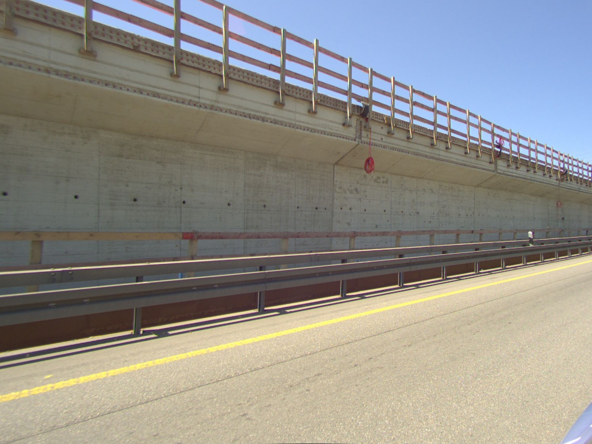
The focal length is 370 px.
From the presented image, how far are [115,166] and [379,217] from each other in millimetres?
8920

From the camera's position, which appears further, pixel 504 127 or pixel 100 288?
pixel 504 127

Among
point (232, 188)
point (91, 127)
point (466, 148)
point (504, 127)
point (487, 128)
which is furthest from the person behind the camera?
point (504, 127)

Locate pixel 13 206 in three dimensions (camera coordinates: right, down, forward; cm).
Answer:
(-524, -29, 706)

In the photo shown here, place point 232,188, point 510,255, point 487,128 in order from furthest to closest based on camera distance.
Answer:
point 487,128 → point 510,255 → point 232,188

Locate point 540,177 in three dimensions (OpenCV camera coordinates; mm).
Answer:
(14450, -2523, 21108)

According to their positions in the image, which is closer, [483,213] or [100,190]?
[100,190]

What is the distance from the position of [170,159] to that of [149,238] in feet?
8.39

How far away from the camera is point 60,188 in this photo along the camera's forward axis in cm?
750

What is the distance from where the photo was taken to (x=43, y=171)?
24.0 feet

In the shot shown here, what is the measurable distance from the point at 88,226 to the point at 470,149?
14670mm

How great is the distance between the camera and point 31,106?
698cm

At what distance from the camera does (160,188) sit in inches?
342

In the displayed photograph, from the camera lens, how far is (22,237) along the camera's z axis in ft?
18.9

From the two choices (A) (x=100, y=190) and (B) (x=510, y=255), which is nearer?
(A) (x=100, y=190)

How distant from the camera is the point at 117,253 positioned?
320 inches

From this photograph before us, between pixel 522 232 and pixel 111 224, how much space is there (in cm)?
2255

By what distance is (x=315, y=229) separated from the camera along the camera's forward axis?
11.6 meters

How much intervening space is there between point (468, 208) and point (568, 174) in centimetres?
1237

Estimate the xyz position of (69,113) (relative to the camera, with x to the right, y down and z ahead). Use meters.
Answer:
(-4.43, -2.04, 7.36)

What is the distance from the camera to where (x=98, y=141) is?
7.90m

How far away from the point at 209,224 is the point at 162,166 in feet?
5.79

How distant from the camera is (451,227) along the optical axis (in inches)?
660
